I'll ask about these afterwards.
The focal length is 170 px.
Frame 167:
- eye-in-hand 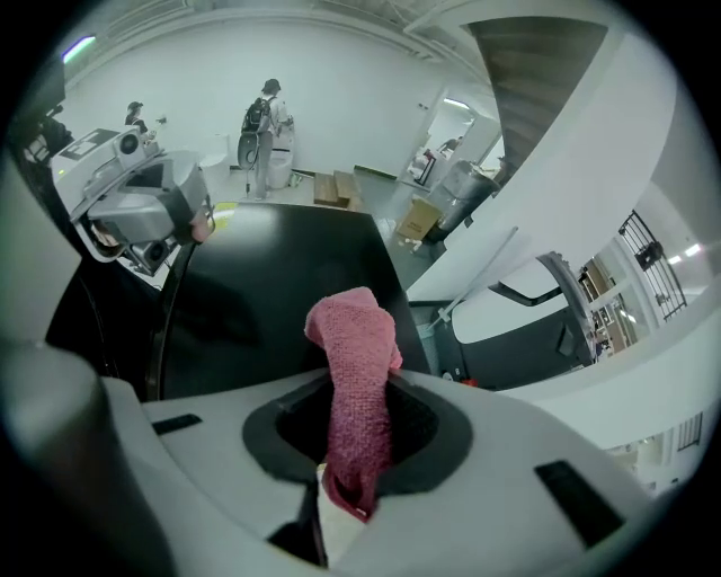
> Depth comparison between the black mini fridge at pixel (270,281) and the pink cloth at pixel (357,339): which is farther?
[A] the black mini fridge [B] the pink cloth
[A] the black mini fridge
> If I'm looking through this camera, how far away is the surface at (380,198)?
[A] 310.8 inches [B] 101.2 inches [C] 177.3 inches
[B] 101.2 inches
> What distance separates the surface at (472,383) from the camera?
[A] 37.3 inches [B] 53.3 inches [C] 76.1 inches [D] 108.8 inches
[A] 37.3 inches
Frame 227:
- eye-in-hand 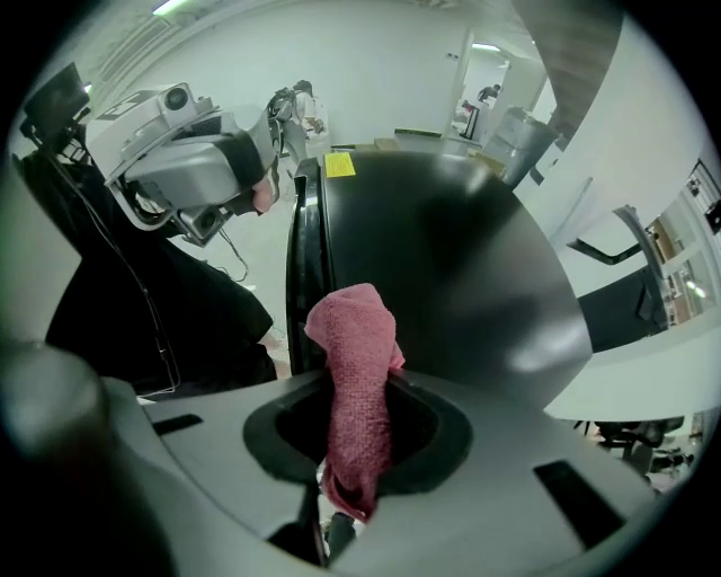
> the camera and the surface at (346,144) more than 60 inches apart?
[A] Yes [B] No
[A] Yes
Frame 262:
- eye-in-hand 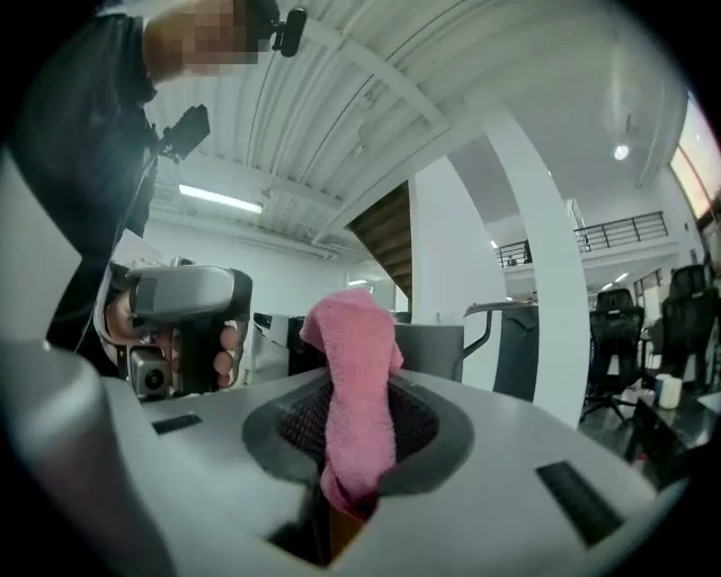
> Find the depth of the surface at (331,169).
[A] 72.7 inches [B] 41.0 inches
[A] 72.7 inches
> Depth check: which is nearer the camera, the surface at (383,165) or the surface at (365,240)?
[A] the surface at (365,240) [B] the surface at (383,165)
[B] the surface at (383,165)
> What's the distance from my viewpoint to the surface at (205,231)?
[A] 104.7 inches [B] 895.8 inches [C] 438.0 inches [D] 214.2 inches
[A] 104.7 inches
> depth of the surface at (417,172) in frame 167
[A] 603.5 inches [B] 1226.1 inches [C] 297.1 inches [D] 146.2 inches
[D] 146.2 inches
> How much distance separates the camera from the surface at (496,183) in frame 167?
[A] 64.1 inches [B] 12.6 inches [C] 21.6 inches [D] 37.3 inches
[A] 64.1 inches
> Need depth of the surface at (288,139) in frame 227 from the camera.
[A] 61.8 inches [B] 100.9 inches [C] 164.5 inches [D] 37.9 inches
[A] 61.8 inches
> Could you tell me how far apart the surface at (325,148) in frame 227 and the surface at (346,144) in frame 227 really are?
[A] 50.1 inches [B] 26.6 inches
[B] 26.6 inches
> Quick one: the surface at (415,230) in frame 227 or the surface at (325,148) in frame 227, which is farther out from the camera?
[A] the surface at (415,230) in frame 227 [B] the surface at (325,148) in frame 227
[B] the surface at (325,148) in frame 227
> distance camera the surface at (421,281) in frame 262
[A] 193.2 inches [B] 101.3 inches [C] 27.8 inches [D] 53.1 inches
[D] 53.1 inches
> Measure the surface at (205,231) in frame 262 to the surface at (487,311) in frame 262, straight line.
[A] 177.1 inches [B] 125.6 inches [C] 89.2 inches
[A] 177.1 inches
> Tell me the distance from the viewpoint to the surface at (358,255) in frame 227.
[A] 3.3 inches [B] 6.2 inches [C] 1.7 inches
[B] 6.2 inches
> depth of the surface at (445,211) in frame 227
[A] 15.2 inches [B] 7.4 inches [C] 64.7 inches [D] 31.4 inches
[B] 7.4 inches
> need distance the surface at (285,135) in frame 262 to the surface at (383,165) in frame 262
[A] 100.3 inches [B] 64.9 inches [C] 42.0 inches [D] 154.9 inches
[C] 42.0 inches
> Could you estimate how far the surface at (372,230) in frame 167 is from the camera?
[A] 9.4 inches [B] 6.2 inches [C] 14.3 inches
[C] 14.3 inches
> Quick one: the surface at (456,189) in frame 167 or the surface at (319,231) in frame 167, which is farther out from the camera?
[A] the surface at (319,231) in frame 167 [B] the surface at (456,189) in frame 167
[B] the surface at (456,189) in frame 167
